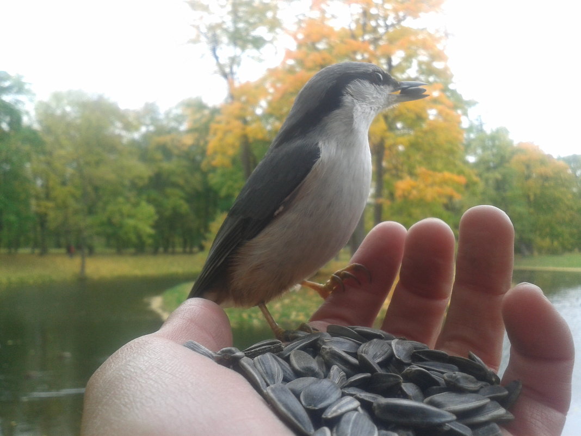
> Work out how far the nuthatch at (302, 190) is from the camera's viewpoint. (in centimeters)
Looks like 15.1 centimetres.
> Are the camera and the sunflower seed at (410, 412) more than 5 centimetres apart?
Yes.
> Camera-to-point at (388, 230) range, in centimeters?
The point at (388, 230) sits about 17.9 centimetres away.
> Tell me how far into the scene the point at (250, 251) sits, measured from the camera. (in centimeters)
The camera is 15.9 centimetres from the point at (250, 251).
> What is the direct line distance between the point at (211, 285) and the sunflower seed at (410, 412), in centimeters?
Looks like 7.3 centimetres.
